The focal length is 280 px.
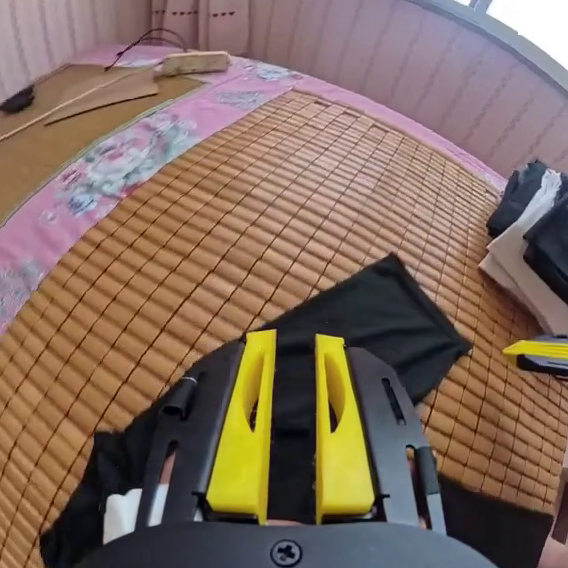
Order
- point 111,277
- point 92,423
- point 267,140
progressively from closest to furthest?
point 92,423, point 111,277, point 267,140

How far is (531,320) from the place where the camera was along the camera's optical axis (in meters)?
0.457

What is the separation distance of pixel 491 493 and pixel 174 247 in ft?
2.026

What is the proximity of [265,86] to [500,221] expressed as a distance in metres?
0.750

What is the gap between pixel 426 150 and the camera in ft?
2.359

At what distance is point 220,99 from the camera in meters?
0.699

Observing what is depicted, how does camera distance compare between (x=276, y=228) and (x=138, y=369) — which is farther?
(x=276, y=228)

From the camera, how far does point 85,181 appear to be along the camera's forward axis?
479mm

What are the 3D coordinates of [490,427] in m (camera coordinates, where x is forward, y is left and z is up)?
(0.327, -0.324, -0.211)

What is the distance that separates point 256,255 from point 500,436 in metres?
0.485

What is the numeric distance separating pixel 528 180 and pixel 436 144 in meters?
0.340

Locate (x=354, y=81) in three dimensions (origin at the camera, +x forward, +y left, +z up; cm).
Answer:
(133.6, -36.3, 113.3)

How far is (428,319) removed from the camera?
1.343 ft

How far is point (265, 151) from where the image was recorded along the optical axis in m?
0.577

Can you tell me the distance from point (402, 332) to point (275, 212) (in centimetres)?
28.5

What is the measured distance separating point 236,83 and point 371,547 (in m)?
1.014

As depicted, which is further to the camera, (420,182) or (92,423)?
(420,182)

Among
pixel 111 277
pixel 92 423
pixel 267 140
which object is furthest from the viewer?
pixel 267 140

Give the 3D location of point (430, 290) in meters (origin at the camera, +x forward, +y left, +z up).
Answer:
(0.446, -0.250, -0.005)

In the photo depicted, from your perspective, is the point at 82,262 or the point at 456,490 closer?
the point at 456,490

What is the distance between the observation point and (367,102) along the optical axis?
0.823 meters

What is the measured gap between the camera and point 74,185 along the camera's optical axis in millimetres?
471

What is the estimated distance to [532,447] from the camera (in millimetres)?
315
